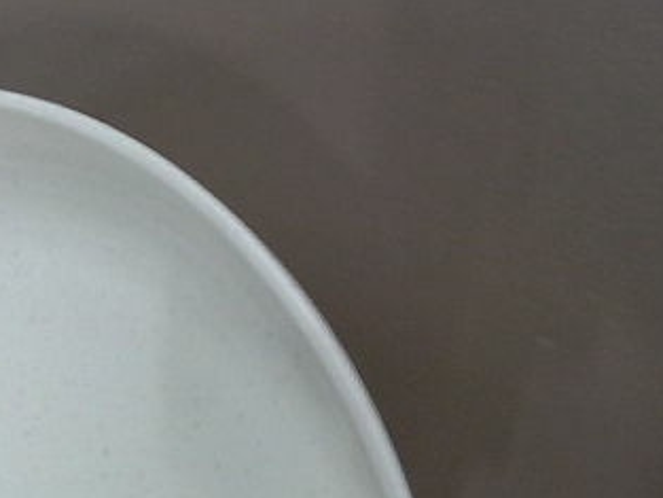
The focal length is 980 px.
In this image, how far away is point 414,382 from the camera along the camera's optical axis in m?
0.200

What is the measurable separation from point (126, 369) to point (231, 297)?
0.028 metres

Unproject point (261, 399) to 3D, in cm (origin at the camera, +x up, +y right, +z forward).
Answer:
(-2.9, -1.3, 19.2)

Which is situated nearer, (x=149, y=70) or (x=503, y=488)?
(x=503, y=488)

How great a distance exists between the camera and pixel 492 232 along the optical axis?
192 mm

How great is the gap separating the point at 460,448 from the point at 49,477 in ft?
0.282

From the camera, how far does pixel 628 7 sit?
0.590 ft

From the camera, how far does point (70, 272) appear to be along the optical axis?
202mm

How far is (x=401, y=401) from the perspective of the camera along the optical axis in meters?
0.201

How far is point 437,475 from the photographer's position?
0.199 metres

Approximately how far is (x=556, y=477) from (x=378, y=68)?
0.087 meters

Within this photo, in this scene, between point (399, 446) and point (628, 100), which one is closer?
point (628, 100)

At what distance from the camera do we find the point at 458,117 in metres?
0.193

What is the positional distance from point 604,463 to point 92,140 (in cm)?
11.7

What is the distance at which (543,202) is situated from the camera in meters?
0.188

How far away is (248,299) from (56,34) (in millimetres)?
83

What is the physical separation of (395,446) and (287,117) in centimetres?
7.1

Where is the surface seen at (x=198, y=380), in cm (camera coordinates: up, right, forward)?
(-2.6, -2.6, 19.6)

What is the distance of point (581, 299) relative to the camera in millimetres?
187

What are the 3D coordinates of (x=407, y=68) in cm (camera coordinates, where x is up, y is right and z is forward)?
(3.6, 1.5, 19.6)

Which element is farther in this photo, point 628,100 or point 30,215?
point 30,215
